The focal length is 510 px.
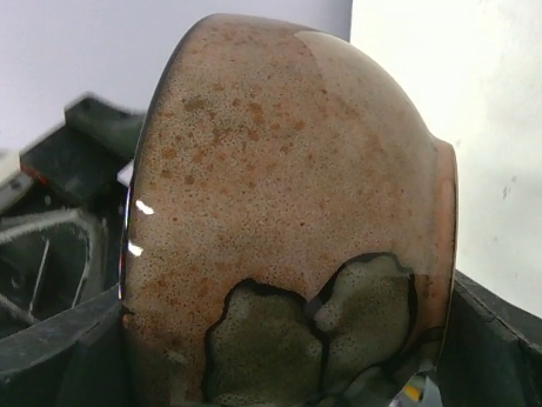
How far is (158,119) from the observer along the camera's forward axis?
0.333 ft

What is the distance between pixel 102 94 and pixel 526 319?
707 mm

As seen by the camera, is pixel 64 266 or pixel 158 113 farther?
pixel 64 266

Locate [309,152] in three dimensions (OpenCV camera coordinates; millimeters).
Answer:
(8, -10, 101)

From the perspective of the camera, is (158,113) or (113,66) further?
(113,66)

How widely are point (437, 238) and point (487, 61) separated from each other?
1.287ft

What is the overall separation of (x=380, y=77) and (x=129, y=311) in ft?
0.25

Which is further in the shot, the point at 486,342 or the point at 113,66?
the point at 113,66

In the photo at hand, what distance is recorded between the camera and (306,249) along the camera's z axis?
0.10 meters

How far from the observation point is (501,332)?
0.287 feet

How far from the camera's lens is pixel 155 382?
0.10 m

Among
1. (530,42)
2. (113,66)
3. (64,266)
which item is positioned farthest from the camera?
(113,66)

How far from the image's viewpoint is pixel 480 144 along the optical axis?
46.0cm

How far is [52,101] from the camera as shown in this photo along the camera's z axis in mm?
708

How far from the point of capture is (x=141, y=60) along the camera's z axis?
0.72m

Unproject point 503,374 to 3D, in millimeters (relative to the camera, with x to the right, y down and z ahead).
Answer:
(40, 30, 85)

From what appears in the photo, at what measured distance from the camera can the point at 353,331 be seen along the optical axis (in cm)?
10.2

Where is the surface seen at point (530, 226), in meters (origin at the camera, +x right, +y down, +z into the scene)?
(0.212, 0.019, 0.399)

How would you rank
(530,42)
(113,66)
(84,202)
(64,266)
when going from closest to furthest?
1. (64,266)
2. (84,202)
3. (530,42)
4. (113,66)

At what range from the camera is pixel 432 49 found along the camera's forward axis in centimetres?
53.0

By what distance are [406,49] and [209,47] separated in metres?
0.52

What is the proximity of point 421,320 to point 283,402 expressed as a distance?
3.4 cm

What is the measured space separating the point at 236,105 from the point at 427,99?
1.593ft
